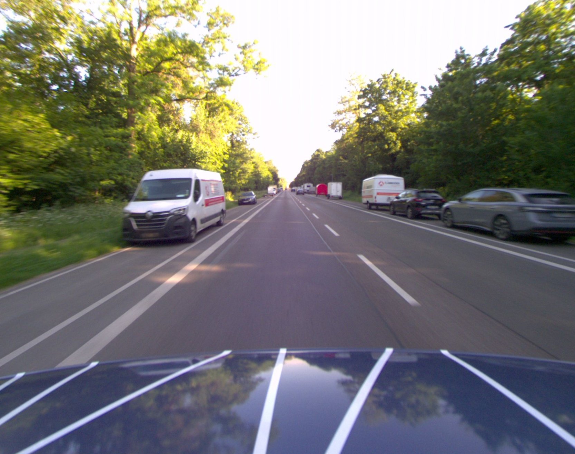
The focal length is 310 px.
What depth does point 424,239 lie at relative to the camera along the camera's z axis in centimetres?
1007

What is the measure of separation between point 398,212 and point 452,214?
5378 millimetres

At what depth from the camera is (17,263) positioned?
22.9 ft

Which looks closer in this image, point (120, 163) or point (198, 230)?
point (198, 230)

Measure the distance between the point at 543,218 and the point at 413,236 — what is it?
3454 mm

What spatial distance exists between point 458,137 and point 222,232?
1714 cm

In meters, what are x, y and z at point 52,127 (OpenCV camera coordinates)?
(-11.33, -4.79, 14.54)

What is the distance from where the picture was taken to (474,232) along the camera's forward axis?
11.7 meters

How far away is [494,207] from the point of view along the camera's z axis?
9.55m

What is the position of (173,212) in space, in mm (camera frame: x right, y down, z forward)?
(-3254, -430, 8945)

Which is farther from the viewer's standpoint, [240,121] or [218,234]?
[240,121]

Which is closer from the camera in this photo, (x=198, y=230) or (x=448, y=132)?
(x=198, y=230)

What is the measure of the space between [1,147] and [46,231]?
3271 millimetres

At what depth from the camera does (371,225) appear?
13402 mm

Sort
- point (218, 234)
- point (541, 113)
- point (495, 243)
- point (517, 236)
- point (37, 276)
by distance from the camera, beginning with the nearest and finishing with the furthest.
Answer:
1. point (37, 276)
2. point (517, 236)
3. point (495, 243)
4. point (218, 234)
5. point (541, 113)

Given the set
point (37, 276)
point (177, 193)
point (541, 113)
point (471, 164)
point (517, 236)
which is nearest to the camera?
point (37, 276)

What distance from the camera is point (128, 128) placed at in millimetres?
21074

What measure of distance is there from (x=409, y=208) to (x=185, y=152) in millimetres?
21261

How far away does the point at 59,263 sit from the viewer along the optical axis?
24.1ft

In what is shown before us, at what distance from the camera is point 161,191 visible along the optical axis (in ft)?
35.3

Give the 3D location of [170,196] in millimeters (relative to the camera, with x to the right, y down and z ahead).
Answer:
(-4045, -1073, 10772)

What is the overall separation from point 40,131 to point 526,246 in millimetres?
18177

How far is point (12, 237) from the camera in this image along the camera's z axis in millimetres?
10378
